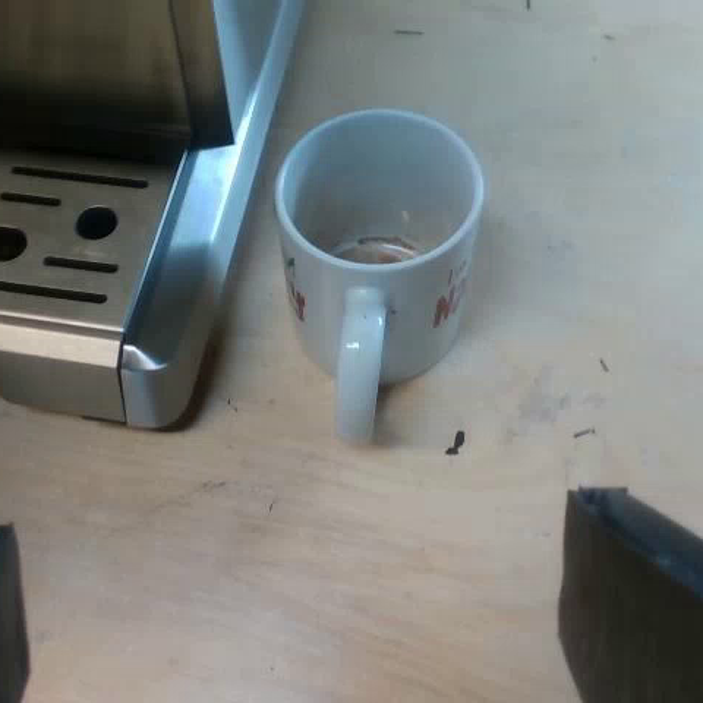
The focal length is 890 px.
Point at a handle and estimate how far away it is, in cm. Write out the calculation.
Position in the image: (363, 325)
Edges: (339, 363), (379, 367)
Size in pixels = sqrt((379 - 339)^2 + (367 - 363)^2) = 40 px
True size ≈ 1.5 cm
Depth = focal length * true size / size in pixels = 890 * 1.5 / 40 = 33.4 cm
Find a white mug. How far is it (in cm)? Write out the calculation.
Position in the image: (380, 196)
Edges: (368, 110), (404, 378)
Size in pixels = sqrt((404 - 368)^2 + (378 - 110)^2) = 270 px
True size ≈ 12.0 cm
Depth = focal length * true size / size in pixels = 890 * 12.0 / 270 = 39.6 cm
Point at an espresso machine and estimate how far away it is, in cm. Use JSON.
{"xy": [24, 172], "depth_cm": 42.6}
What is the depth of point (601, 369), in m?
0.413
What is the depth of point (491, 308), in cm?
43.4
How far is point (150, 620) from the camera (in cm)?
37.2
